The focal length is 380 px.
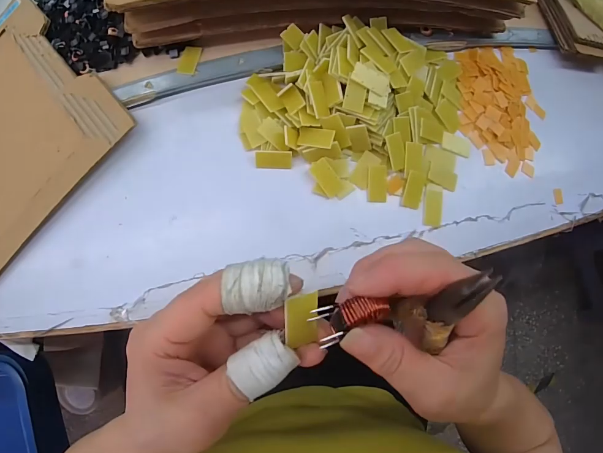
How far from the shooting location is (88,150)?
0.885ft

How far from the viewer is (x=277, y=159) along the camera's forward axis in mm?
289

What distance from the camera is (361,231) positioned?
295mm

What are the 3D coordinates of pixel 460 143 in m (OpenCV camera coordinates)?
(0.141, -0.070, 0.302)

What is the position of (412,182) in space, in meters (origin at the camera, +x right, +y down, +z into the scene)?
(0.091, -0.035, 0.295)

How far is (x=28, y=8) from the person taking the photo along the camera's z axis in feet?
0.88

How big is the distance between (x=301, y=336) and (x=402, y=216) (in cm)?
16.6

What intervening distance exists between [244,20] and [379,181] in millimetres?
169

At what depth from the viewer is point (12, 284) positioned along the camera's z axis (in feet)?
0.89

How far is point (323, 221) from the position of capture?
0.29m

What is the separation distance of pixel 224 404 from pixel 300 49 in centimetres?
25.3

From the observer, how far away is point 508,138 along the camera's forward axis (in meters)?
0.30

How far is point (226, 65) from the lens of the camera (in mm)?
293

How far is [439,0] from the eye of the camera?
25.3cm

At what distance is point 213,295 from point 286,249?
143 mm

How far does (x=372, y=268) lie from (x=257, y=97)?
0.19 meters

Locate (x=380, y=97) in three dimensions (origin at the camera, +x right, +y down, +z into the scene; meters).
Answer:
(0.063, -0.095, 0.267)

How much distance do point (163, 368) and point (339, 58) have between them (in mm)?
238
